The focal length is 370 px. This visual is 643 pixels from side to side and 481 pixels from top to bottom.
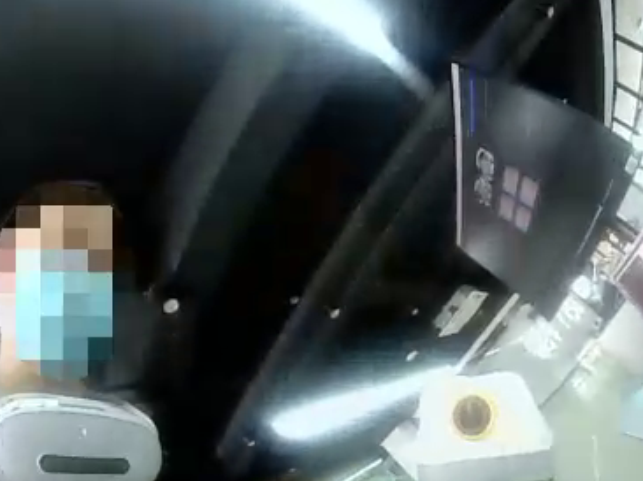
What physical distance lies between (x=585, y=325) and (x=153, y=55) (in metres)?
5.907

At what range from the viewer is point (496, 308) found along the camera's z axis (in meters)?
5.669

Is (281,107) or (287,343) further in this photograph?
(287,343)

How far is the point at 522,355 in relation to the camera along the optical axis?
17.198ft

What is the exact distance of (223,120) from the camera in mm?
1760

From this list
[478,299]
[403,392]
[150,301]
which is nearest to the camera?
[150,301]

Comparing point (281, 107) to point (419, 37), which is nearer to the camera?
point (281, 107)

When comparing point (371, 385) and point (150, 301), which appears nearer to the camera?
point (150, 301)

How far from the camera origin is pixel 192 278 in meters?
2.234

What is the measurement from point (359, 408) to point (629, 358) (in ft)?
11.304

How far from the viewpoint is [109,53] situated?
1.219 meters

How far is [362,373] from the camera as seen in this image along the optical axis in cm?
429.5

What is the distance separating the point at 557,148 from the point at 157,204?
1.786 metres

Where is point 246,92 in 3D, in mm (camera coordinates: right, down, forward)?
(-378, -748, 1728)

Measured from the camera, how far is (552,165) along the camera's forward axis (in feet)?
1.748

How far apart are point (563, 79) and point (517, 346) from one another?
14.048 feet

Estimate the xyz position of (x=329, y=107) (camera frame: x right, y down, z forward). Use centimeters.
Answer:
(3.0, -77.6, 207.2)

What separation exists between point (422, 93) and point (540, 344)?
4.762 metres

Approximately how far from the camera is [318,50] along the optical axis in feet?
5.833

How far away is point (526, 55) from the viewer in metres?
2.756

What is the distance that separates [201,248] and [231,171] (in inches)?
20.08

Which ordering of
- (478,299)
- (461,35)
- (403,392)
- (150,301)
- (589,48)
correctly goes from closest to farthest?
(150,301), (461,35), (589,48), (403,392), (478,299)

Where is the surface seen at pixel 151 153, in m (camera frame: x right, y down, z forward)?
(-0.815, -0.448, 1.639)
